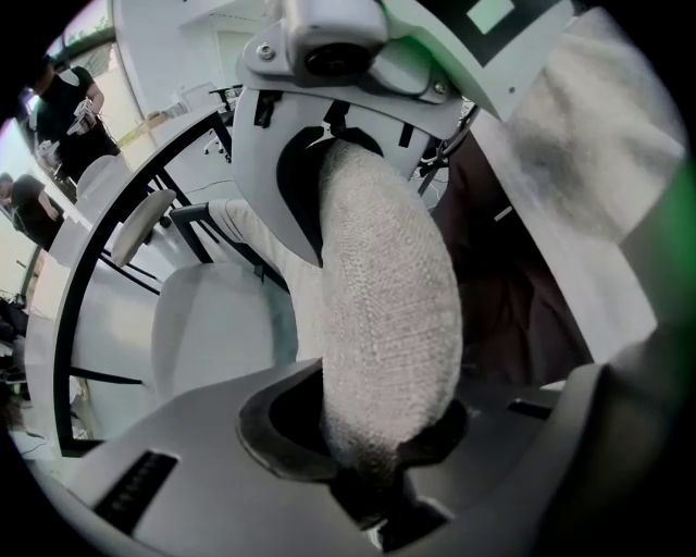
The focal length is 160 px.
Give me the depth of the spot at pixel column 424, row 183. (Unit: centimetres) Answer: 85.3
